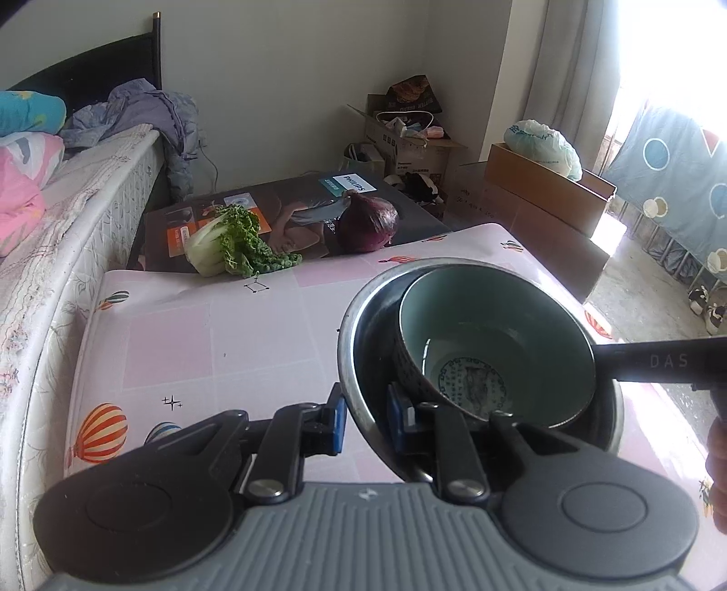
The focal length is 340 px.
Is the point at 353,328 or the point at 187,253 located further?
the point at 187,253

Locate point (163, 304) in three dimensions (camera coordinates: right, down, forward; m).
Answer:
(-0.242, -0.006, 0.350)

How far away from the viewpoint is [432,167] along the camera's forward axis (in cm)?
151.9

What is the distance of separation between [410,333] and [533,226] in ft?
2.89

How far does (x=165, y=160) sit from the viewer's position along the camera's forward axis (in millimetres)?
1210

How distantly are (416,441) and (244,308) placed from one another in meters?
0.30

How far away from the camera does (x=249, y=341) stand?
32.2cm

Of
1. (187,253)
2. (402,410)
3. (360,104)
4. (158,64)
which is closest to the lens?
(402,410)

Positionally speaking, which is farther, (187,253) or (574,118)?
(574,118)

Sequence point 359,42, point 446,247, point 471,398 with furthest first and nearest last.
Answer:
1. point 359,42
2. point 446,247
3. point 471,398

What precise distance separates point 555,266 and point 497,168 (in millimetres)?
334

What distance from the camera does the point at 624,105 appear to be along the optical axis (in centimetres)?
151.9

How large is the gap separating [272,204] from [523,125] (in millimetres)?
809

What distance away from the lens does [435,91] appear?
140.8 centimetres

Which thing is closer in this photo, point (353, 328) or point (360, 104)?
point (353, 328)

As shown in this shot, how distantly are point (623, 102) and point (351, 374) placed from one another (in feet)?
8.90

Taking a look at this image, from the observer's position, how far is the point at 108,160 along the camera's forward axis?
1.994 ft

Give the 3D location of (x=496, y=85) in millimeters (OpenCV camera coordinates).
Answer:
(530, -922, 1097)

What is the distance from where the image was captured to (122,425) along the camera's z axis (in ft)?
0.77

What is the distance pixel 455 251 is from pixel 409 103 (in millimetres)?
1304

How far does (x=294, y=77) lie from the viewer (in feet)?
4.30

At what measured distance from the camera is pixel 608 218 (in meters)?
0.91

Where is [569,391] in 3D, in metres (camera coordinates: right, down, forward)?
(0.108, 0.044, 0.155)
